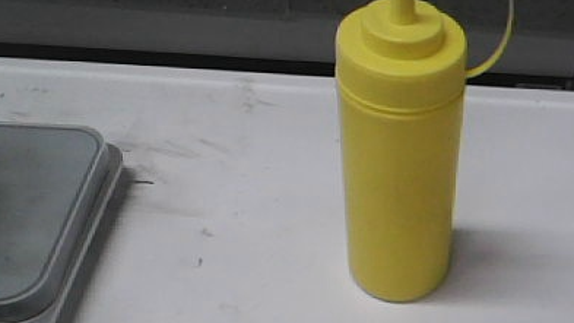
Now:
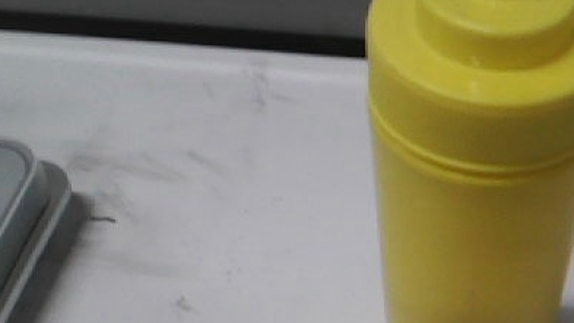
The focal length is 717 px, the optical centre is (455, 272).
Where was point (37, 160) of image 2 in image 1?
[104, 141]
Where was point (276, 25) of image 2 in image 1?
[258, 51]
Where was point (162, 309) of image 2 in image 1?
[193, 237]
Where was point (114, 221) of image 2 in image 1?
[152, 183]
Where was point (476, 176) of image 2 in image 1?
[396, 114]
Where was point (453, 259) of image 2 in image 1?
[386, 167]
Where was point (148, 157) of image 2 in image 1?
[171, 142]
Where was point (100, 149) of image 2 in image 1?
[136, 137]
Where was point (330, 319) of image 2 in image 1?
[308, 241]
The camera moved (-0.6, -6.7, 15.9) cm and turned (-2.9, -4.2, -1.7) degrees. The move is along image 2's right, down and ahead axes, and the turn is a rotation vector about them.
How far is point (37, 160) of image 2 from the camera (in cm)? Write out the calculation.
Match in image 1: (104, 141)
Lens distortion: small
Without the rotation = (104, 141) rotated by (2.9, 4.2, 1.7) degrees = (168, 99)
Shift in x = 168 − 37 = 131 px
Pixels from centre = 168 − 455 = -287 px
Depth = (focal length × move right − pixels from centre × move ahead) / shift = (717 × (-0.6) − (-287) × 15.9) / 131 = (-430.2 − (-4563.3)) / 131 = 4133.1 / 131 = 31.6 cm
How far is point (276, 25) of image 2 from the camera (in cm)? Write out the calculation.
Match in image 1: (258, 51)
Lens distortion: small
Without the rotation = (258, 51) rotated by (2.9, 4.2, 1.7) degrees = (318, 10)
Shift in x = 318 − 276 = 42 px
Pixels from centre = 318 − 455 = -137 px
Depth = (focal length × move right − pixels from centre × move ahead) / shift = (717 × (-0.6) − (-137) × 15.9) / 42 = (-430.2 − (-2178.3)) / 42 = 1748.1 / 42 = 41.6 cm
